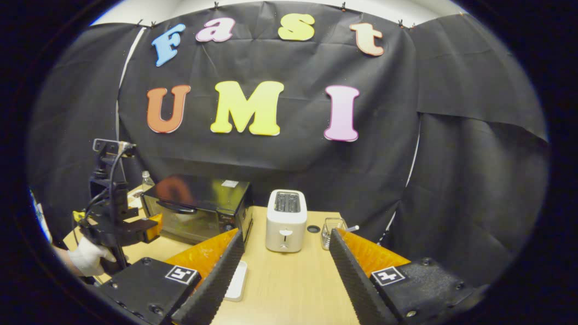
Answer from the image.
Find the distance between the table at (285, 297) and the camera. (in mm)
329
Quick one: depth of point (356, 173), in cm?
84.7
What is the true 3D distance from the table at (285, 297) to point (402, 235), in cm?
79.3
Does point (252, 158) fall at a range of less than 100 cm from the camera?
yes
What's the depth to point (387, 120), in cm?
76.7
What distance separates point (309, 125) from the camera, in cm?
80.8
